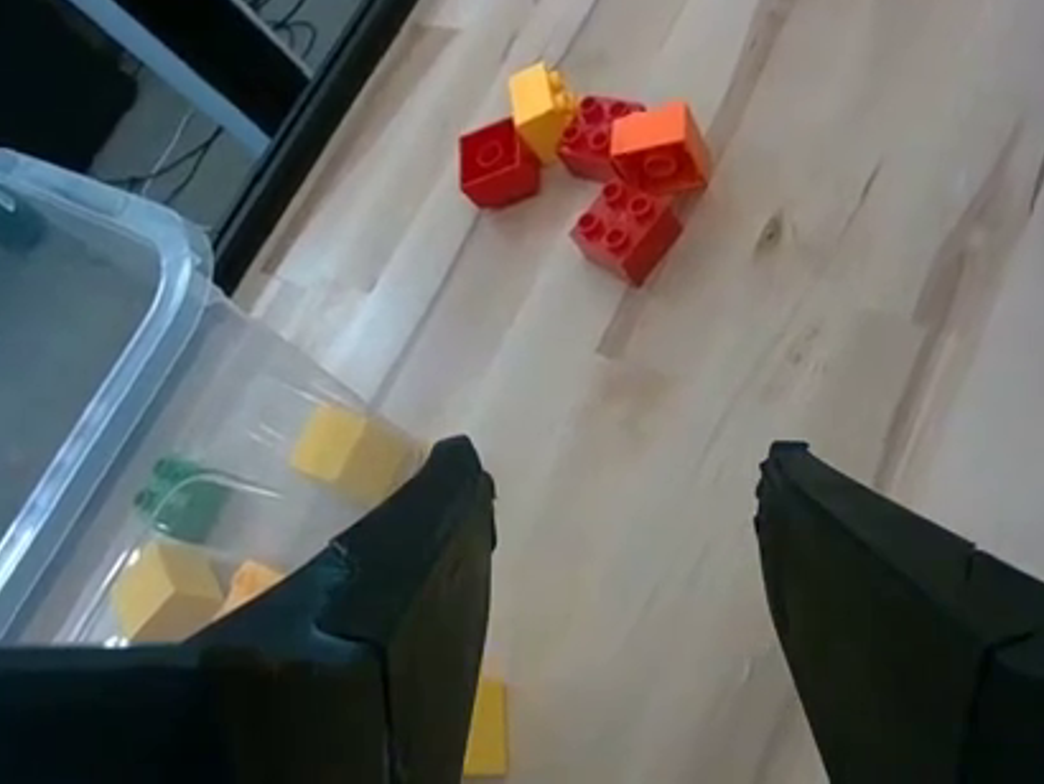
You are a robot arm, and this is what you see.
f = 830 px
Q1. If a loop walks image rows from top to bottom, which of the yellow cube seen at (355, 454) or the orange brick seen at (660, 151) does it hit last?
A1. The yellow cube.

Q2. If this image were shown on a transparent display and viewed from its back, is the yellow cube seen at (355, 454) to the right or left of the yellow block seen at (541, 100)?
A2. Right.

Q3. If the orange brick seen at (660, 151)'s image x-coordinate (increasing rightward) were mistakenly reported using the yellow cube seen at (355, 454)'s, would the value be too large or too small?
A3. Too small.

